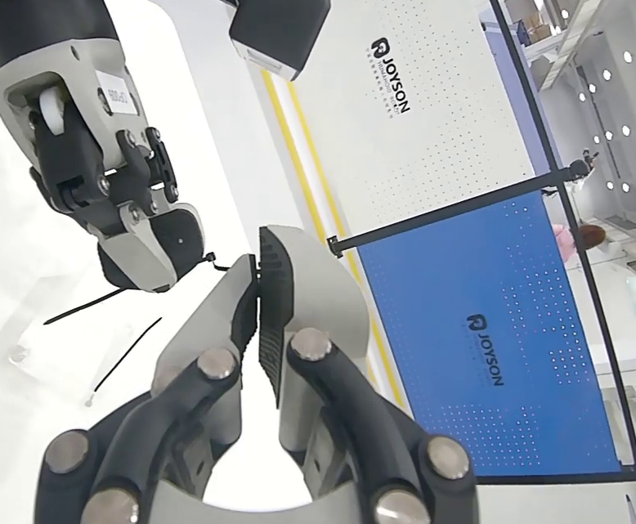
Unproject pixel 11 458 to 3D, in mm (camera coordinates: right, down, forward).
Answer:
(-222, 145, 270)

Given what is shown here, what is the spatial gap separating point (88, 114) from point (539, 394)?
2.38 m

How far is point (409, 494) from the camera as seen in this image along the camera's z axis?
2.59 inches

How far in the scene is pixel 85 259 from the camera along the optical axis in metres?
0.35

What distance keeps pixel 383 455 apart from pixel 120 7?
22.35 inches

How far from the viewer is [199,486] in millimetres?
83

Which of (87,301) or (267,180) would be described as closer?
(87,301)

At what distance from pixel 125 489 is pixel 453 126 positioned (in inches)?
74.03

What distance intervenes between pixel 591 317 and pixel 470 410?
751mm

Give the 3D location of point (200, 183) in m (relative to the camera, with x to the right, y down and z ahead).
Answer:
(-0.159, -0.097, 0.511)

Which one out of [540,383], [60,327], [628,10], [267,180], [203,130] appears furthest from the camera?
[628,10]

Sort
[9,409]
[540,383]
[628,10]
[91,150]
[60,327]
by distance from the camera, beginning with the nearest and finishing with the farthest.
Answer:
[91,150]
[9,409]
[60,327]
[540,383]
[628,10]

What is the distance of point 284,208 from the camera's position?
6.187 ft

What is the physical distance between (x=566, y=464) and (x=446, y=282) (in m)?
1.07

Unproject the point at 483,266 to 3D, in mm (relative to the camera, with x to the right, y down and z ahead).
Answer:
(767, 39, 1978)

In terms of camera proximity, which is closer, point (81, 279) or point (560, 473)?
point (81, 279)

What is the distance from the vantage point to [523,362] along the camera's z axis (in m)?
2.08

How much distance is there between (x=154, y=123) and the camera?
1.500 feet

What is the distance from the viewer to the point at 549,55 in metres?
5.70

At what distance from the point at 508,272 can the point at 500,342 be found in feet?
1.20

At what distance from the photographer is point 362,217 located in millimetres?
1978

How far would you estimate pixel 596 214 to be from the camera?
6.54 m

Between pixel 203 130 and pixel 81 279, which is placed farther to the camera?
pixel 203 130
